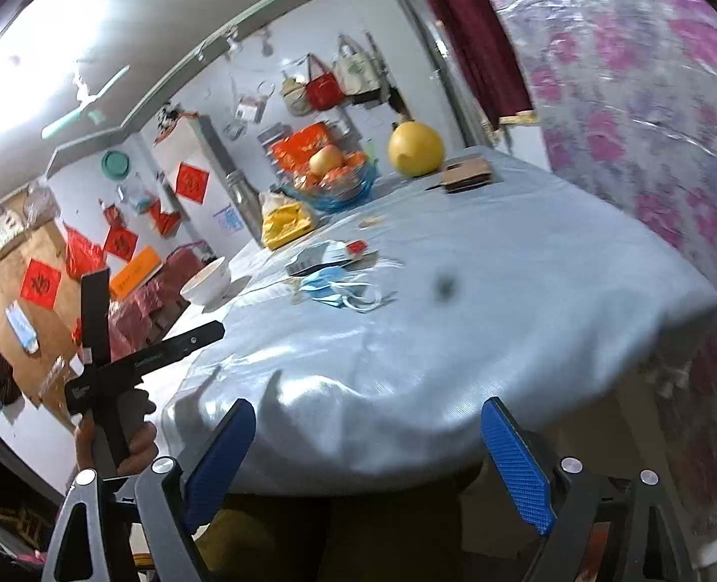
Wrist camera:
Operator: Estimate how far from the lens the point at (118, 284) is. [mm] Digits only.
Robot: 1424
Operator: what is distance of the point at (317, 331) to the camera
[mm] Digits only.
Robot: 302
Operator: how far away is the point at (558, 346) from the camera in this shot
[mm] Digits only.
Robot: 156
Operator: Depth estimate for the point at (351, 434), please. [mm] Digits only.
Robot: 199
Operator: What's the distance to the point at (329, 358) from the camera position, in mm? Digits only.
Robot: 255
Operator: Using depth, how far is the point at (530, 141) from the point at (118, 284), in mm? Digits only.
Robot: 2104
